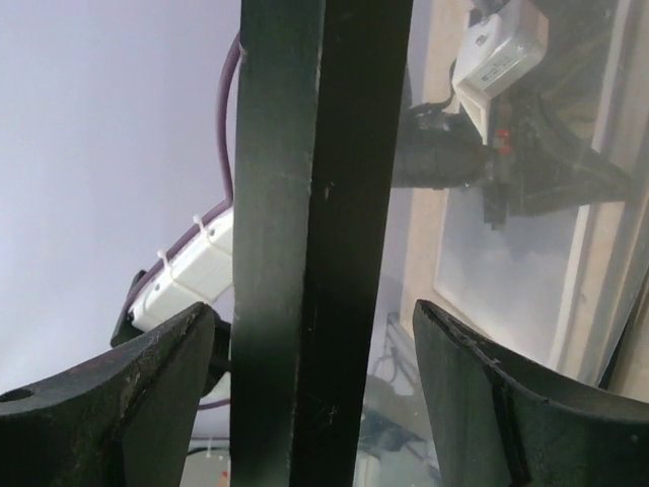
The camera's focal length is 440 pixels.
Prompt: The spot at (178, 83) — depth? Use mm. Leave out the unit.
Response: 779

Prompt: Camera-wise, the spot at (182, 252) or the spot at (294, 311), which is closer?
Response: spot at (294, 311)

Prompt: Compute the depth of the spot at (644, 140) in camera coordinates. Use mm. Leave out the unit.
Response: 317

Prompt: Please compare the spot at (490, 61) and the spot at (207, 357) and say which is nearer to the camera.
Response: spot at (207, 357)

Prompt: Tell me how far into the scene the spot at (571, 297) sits, measured from the camera. Use mm. Leave out the unit.
Response: 380

